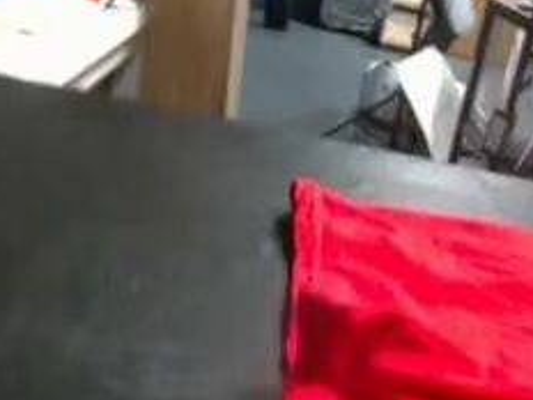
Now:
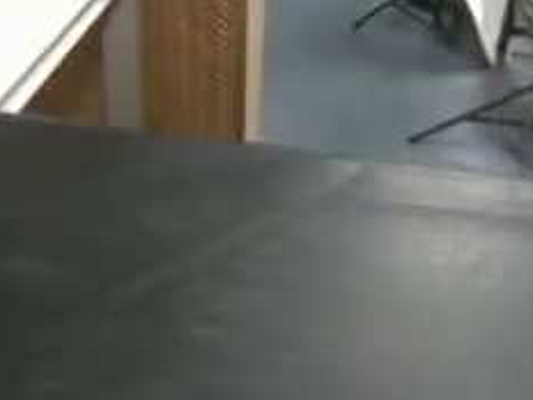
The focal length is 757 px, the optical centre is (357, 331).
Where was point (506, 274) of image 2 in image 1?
[385, 191]
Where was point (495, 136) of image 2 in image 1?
hidden
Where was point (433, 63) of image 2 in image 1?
hidden
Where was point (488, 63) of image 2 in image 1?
hidden
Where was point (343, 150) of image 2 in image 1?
hidden
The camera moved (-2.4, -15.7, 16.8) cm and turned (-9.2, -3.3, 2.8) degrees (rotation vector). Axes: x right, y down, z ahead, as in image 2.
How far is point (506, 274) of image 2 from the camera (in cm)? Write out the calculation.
Same point in image 1: (385, 191)
Lens distortion: small
Without the rotation = (385, 191) rotated by (9.2, 3.3, -2.8) degrees = (421, 57)
Disparity in y = 57 - 274 = -217 px
Pixels from centre = 57 - 331 = -274 px
Depth = (focal length * move down - pixels from centre * move ahead) / disparity = (757 * (-15.7) - (-274) * 16.8) / (-217) = (-11884.9 - (-4603.2)) / (-217) = -7281.7 / (-217) = 33.6 cm
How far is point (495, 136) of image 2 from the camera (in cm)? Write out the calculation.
Same point in image 1: hidden, so can't triangulate
Estimated depth ≈ 234.5 cm
